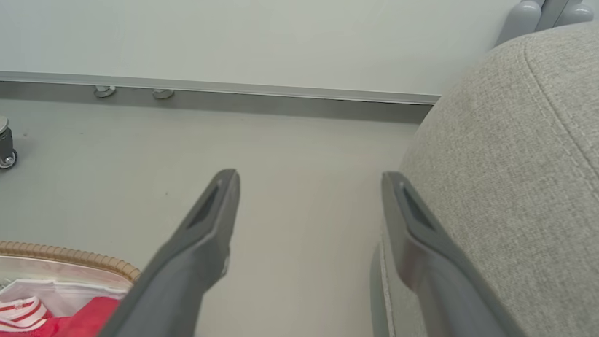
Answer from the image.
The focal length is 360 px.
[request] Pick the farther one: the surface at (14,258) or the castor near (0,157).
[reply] The more distant is the castor near (0,157).
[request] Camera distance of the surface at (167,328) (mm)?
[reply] Depth: 65 millimeters.
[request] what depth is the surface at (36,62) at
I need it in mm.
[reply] 561 millimeters, roughly.
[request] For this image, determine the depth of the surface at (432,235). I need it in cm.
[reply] It's roughly 8.2 centimeters from the lens.
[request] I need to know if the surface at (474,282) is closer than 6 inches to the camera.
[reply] Yes
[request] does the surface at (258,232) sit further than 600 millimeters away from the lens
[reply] No
